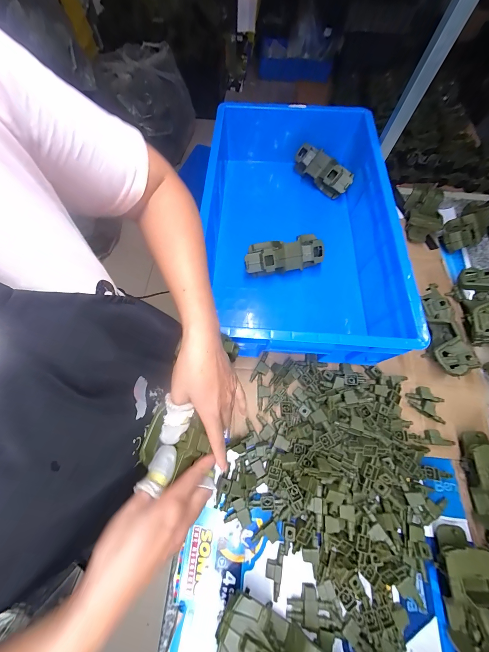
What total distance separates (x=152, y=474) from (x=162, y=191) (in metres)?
0.297

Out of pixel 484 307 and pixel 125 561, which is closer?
pixel 125 561

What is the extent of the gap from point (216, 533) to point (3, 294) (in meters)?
0.482

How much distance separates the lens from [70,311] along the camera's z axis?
0.158 m

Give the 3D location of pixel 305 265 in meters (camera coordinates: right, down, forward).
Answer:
(0.142, -0.147, 0.585)

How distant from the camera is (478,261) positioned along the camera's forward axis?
66.1 cm

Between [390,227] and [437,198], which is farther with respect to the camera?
[437,198]

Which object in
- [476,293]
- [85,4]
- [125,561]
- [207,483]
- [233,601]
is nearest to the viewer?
[125,561]

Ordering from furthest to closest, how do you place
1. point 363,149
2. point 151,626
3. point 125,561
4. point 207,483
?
point 151,626 → point 363,149 → point 207,483 → point 125,561

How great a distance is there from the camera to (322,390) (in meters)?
0.497

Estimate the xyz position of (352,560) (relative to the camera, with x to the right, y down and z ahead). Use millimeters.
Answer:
(168, 371, 416)

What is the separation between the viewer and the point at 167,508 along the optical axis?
0.733ft

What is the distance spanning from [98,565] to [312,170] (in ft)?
2.785

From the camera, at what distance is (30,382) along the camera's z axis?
5.75 inches

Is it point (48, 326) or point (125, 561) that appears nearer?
point (48, 326)

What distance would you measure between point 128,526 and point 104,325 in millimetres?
168

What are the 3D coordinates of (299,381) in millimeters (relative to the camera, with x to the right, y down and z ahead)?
(109, 111, 510)

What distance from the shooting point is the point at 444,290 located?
1.994 feet

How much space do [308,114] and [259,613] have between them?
0.995m

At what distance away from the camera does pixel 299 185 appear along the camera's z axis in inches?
29.06

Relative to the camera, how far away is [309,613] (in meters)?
0.392

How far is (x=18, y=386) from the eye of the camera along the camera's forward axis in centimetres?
14.1

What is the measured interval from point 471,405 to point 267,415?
40.7 cm
